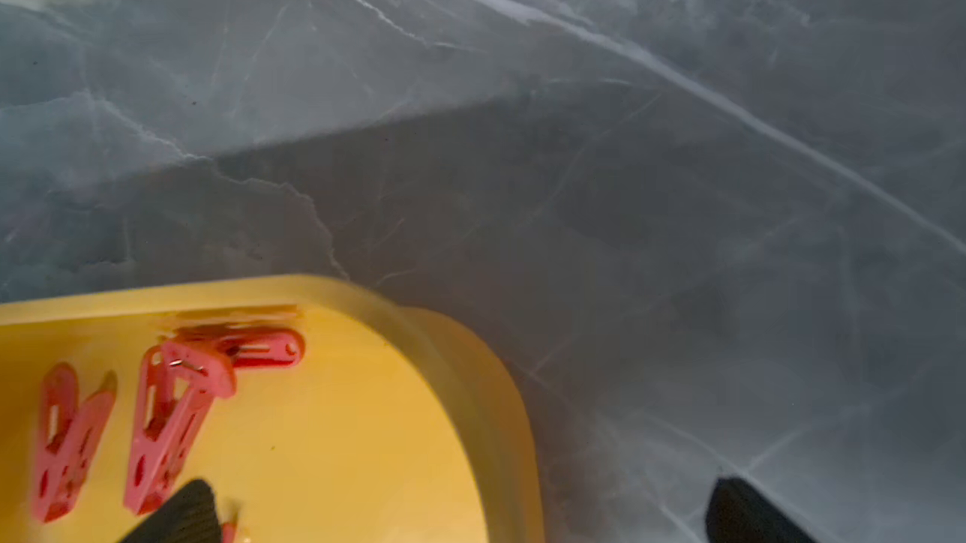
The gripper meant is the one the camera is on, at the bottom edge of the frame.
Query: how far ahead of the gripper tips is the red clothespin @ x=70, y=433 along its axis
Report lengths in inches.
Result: 3.4 inches.
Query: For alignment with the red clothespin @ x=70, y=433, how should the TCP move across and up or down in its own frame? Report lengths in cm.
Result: Left by 15.6 centimeters, down by 7.7 centimeters.
